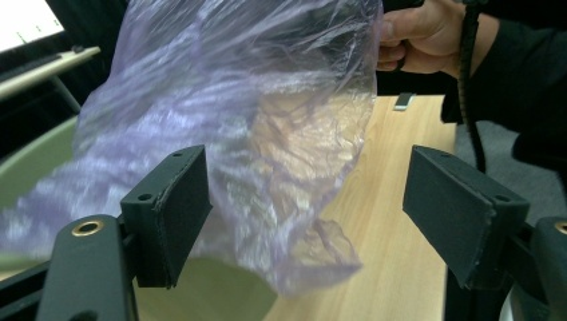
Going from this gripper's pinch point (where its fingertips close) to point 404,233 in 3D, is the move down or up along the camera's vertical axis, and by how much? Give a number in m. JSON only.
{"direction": "down", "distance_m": 0.073}

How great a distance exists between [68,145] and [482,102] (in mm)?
423

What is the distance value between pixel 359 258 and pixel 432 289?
0.072 meters

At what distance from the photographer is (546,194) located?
3.328 ft

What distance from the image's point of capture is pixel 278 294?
0.983 feet

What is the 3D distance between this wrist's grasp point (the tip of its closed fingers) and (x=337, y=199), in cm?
28.3

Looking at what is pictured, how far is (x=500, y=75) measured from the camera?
28.5 cm

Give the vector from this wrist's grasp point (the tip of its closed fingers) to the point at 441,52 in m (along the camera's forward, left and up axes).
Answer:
(0.153, -0.137, 0.107)

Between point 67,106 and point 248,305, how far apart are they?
218.9 cm

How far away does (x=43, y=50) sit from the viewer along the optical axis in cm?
171.9

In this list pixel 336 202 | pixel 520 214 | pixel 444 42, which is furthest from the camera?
pixel 336 202

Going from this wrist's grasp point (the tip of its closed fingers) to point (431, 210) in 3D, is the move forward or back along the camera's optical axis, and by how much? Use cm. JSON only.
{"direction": "back", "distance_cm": 2.2}

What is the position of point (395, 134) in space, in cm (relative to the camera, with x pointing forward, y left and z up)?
(45.6, -17.5, 4.1)

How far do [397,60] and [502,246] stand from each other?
0.252m

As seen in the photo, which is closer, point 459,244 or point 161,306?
point 459,244

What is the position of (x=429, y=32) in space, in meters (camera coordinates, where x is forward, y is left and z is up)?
(0.247, -0.125, 0.110)

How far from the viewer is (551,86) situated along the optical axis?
27.4 cm

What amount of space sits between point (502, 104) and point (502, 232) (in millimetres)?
301

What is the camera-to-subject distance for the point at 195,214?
0.087 meters

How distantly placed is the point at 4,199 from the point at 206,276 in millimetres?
170

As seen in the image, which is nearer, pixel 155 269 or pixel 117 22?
pixel 155 269

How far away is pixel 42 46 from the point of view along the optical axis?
171.2 centimetres

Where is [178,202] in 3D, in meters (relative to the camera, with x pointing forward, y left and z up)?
(0.076, 0.028, -0.011)

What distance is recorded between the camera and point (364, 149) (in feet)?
1.472

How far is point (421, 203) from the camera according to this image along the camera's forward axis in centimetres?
9.6

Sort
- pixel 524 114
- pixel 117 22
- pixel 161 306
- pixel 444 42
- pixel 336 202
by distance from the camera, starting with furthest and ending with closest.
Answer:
1. pixel 117 22
2. pixel 336 202
3. pixel 524 114
4. pixel 444 42
5. pixel 161 306

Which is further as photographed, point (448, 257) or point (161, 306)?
point (161, 306)
